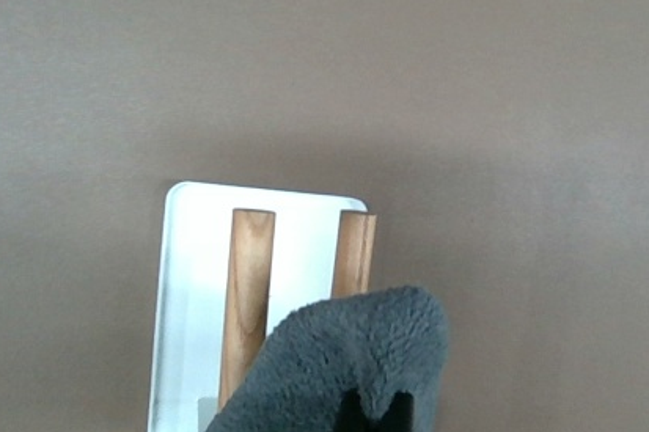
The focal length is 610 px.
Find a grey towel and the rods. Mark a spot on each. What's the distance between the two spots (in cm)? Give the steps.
Grey towel: at (355, 349), depth ≈ 15.6 cm
Rods: at (245, 292), depth ≈ 21.1 cm
Offset in the image plane ≈ 4.4 cm
Depth offset = 21.1 - 15.6 = 5.5 cm
Straight-line distance = √(offset in the image plane² + depth offset²) = √(4.4² + 5.5²) = 7.0 cm
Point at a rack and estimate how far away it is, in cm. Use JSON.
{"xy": [189, 308], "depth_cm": 32.3}
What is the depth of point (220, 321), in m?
0.328
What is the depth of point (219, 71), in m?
0.319
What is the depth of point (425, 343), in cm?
16.0
